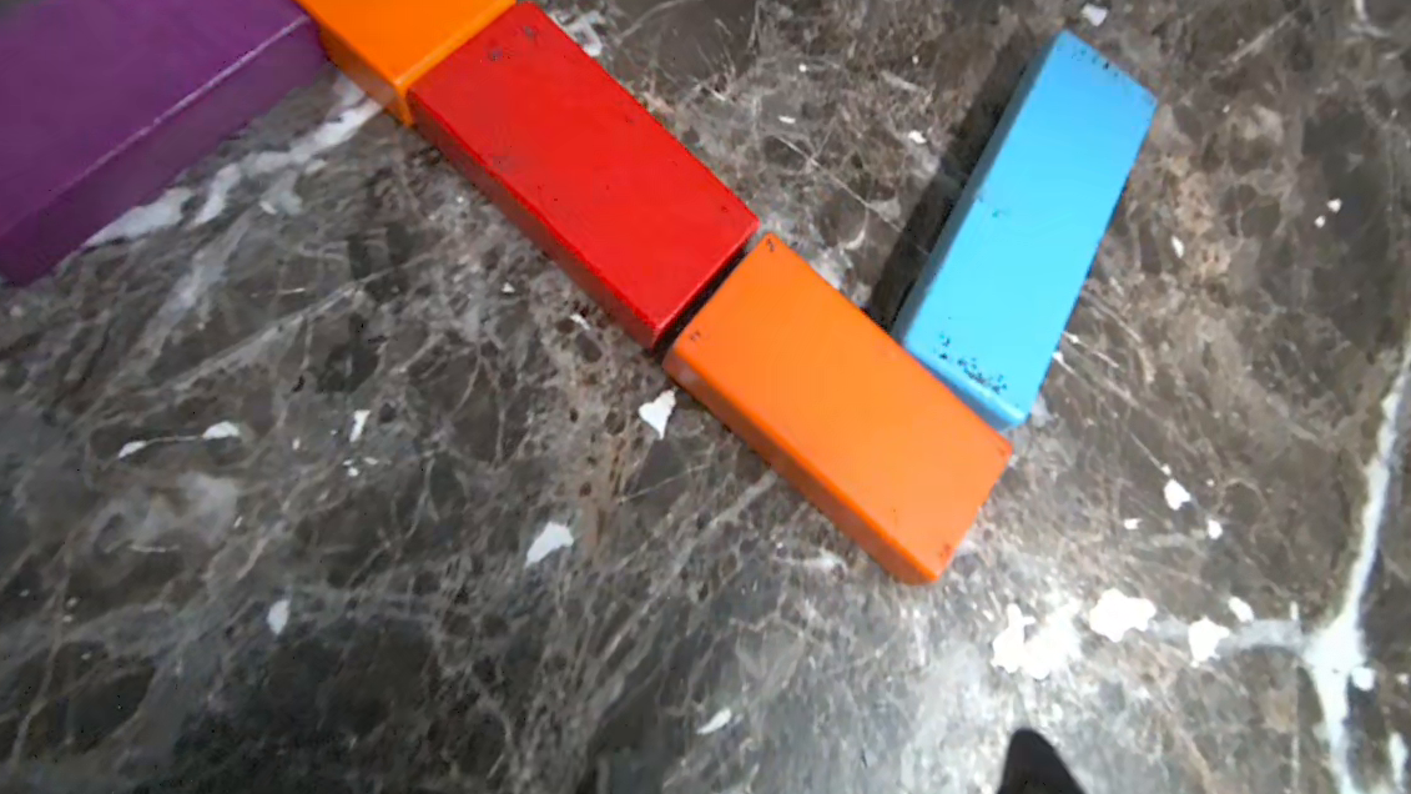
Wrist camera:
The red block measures three centimetres across.
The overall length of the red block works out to six centimetres.
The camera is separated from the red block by fifteen centimetres.
